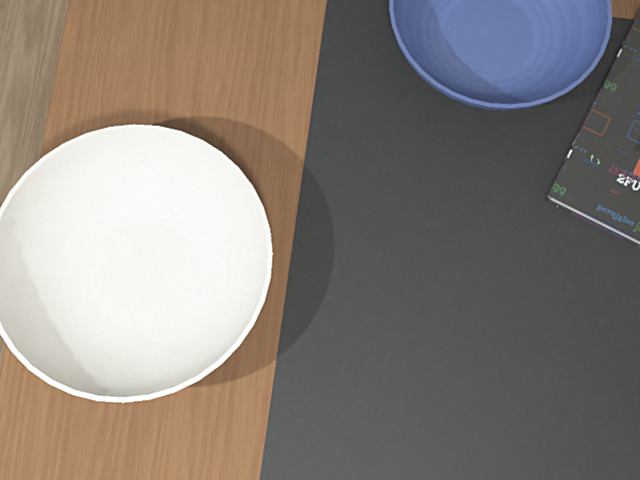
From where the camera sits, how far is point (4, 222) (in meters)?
0.56

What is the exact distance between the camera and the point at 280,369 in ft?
1.92

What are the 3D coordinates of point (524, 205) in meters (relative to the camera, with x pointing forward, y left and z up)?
(0.621, -0.155, 0.026)

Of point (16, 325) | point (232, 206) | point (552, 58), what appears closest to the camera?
point (16, 325)

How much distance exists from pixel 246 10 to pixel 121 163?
169 millimetres

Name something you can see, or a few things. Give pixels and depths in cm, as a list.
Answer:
- bowl (131, 263): 60.4 cm

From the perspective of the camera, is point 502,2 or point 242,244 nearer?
point 242,244

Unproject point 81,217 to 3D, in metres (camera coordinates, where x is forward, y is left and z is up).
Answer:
(0.604, 0.175, 0.017)

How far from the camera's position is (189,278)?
1.972ft

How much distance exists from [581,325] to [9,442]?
1.359ft

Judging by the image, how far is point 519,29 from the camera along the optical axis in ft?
2.16

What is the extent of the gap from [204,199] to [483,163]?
21.4 centimetres

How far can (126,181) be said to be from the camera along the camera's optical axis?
607mm

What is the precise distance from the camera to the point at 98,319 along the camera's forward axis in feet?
1.94

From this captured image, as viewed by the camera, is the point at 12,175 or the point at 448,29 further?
the point at 12,175

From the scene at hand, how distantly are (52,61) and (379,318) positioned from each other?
1141 mm

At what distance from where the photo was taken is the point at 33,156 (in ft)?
4.83

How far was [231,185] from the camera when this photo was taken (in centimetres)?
58.3
